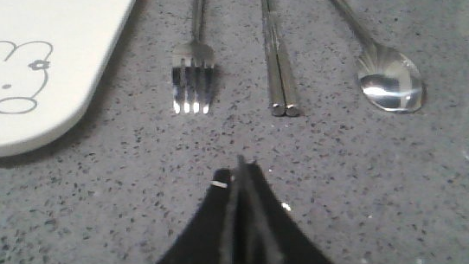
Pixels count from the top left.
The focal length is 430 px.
Pulling the shiny metal spoon near (391, 82) to centre it in the picture: is the leading edge its left or right side? Answer: Left.
If this photo were flipped top-to-bottom, on which side would the shiny metal spoon near (391, 82) appear, right or left? Answer: Right.
